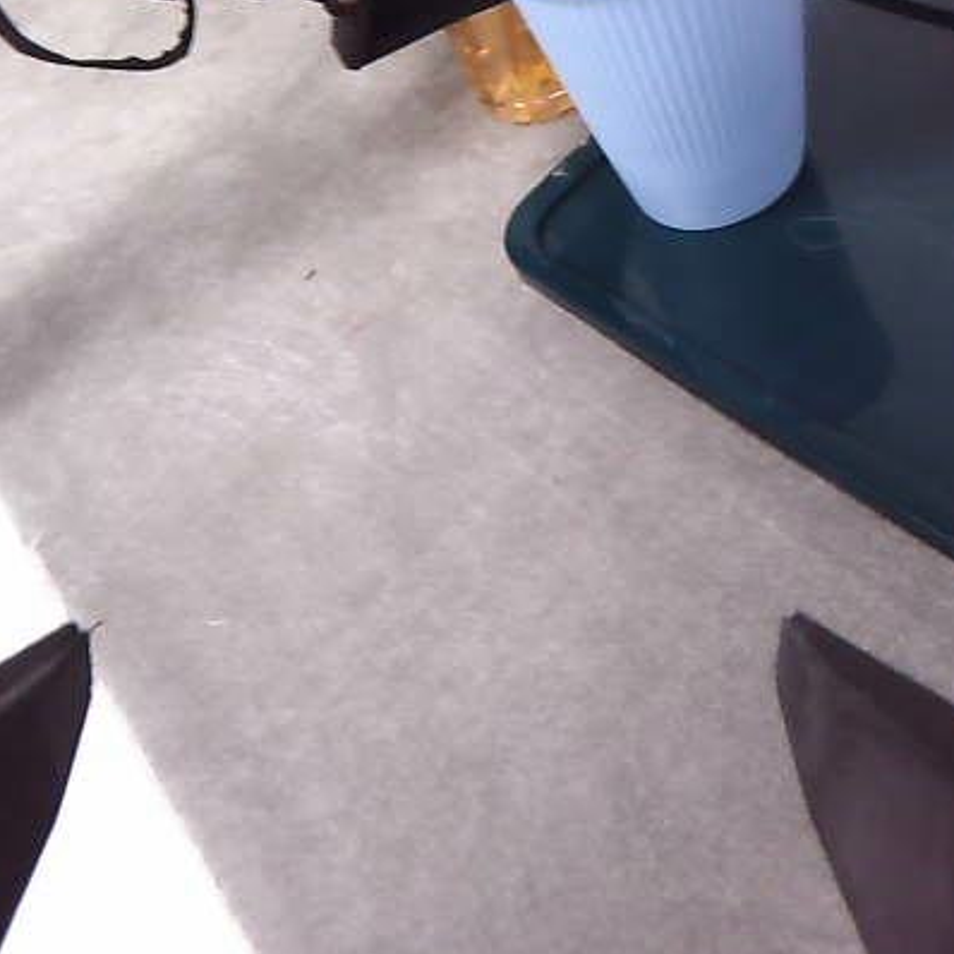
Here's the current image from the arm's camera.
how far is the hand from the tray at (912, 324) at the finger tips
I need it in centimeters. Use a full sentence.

The distance separating the tray at (912, 324) from the fingertips is 22.4 centimeters.

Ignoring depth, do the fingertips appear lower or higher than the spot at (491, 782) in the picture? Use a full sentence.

In the picture, the fingertips appear higher than the spot at (491, 782).

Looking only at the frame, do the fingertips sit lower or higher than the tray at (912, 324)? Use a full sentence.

In the frame, the fingertips appear lower than the tray at (912, 324).

